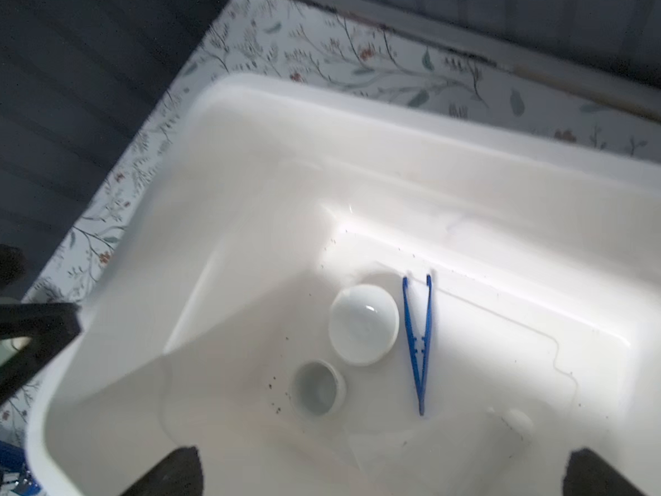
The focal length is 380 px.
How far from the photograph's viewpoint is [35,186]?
0.567 metres

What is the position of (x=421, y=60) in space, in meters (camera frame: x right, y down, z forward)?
(0.100, -0.189, 0.398)

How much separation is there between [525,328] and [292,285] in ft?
0.678

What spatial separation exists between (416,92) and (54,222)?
0.539 m

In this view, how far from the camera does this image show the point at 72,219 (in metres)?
0.615

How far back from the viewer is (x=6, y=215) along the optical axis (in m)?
0.558

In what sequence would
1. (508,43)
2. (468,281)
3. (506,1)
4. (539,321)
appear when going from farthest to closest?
(508,43), (506,1), (468,281), (539,321)

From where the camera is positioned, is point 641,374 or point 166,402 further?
point 166,402

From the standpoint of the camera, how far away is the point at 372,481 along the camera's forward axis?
299 millimetres

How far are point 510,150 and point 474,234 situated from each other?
0.094 metres

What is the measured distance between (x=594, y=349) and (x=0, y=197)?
689 mm

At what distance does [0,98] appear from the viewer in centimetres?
50.2

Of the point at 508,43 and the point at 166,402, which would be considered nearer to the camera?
the point at 166,402

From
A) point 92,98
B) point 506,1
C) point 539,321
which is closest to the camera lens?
point 539,321

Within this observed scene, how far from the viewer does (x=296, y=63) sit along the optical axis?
0.477 metres

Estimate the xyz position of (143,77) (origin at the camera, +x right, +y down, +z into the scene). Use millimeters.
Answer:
(-266, -231, 596)

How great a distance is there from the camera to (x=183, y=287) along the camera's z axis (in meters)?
0.272

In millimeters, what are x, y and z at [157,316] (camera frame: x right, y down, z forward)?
(-110, 42, 264)

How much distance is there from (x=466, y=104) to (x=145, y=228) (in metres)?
0.297

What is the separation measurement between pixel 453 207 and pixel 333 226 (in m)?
0.168

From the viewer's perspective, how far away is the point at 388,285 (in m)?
0.337

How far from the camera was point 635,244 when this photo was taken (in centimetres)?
15.2

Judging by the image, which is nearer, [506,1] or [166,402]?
[166,402]
